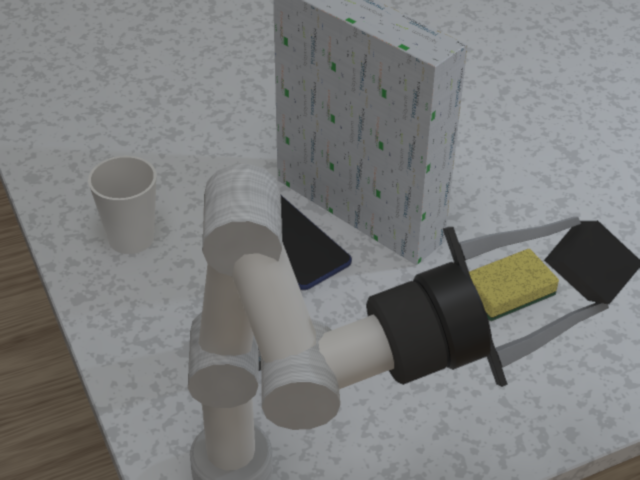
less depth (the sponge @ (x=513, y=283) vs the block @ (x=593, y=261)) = The block.
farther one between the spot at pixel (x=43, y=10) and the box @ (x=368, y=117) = The spot at pixel (x=43, y=10).
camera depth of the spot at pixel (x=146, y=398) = 4 feet.
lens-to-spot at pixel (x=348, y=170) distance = 4 feet.
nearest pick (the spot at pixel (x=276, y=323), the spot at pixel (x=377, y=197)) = The spot at pixel (x=276, y=323).
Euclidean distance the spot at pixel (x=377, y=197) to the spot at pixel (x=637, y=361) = 1 foot.
